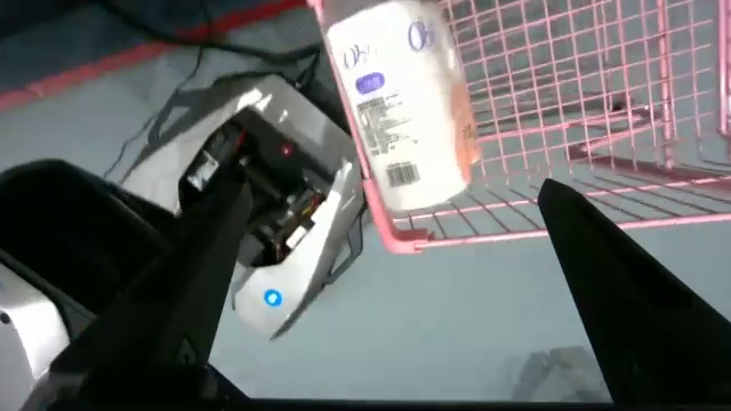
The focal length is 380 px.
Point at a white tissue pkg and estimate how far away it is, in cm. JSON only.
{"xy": [399, 103], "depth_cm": 28.4}
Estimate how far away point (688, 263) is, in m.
1.02
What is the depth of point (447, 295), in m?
1.08
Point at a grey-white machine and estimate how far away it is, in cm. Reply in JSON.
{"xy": [274, 228], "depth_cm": 98.4}
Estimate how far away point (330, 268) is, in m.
0.97
